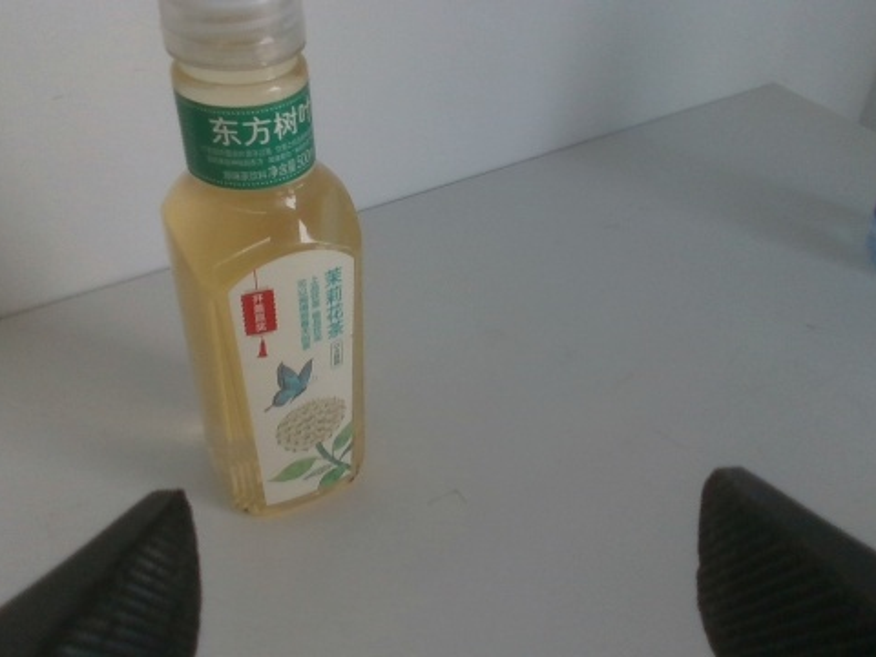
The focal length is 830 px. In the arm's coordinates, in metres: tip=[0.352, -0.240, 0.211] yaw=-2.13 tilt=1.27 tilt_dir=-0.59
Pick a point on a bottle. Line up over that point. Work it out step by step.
Bottle: pixel (272, 311)
Where the gripper would land: below the picture
Gap right in the picture ≈ -0.049 m
Gap up in the picture ≈ 0.146 m
Picture right, in the arm's axes = (cos(yaw), sin(yaw)) = (cos(-2.13), sin(-2.13)) = (-0.531, -0.848)
Picture up, in the arm's axes = (-sin(yaw), cos(yaw)) = (0.848, -0.531)
Move = gap right · picture right + gap up · picture up = -0.049 · (-0.531, -0.848) + 0.146 · (0.848, -0.531) = (0.150, -0.036) m
New position = tip + move = (0.352, -0.240) + (0.150, -0.036) = (0.502, -0.276) m
Length of the move = √(0.150² + (-0.036)²) = 0.154 m
Already lined up (within 0.02 m)? 0.154 ≥ 0.02, so no
